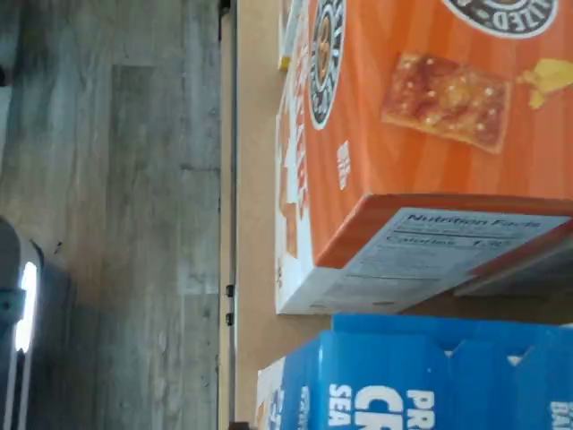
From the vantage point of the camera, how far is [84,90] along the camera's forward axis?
1.139m

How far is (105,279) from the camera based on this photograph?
3.352 feet

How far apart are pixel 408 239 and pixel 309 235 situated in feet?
0.186

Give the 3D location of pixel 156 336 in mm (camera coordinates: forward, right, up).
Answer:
(1004, -256, -207)

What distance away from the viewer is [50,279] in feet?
3.299

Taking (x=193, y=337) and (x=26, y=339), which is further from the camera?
(x=193, y=337)

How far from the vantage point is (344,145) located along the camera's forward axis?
16.2 centimetres

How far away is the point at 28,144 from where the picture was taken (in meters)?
1.081

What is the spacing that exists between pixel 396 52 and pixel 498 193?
0.158 ft

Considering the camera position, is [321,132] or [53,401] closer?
[321,132]

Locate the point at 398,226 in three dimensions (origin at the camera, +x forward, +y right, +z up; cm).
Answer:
(16.0, 3.1, 0.0)

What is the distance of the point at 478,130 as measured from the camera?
0.473ft

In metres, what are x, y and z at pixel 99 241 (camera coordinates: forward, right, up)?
(1.043, -0.374, -0.032)

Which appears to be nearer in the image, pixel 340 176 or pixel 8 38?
pixel 340 176

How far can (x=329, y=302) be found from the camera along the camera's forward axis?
11.25 inches

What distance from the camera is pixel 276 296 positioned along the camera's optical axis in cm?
33.6

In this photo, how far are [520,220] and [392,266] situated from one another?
0.061 metres

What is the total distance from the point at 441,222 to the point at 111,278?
3.141ft

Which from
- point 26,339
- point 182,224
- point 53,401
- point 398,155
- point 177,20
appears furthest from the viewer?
point 177,20

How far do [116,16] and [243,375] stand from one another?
110.8cm

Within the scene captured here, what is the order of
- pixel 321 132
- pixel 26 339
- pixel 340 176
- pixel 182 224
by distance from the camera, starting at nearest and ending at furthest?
pixel 340 176 → pixel 321 132 → pixel 26 339 → pixel 182 224

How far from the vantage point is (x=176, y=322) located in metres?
1.018

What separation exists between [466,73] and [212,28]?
3.888 ft
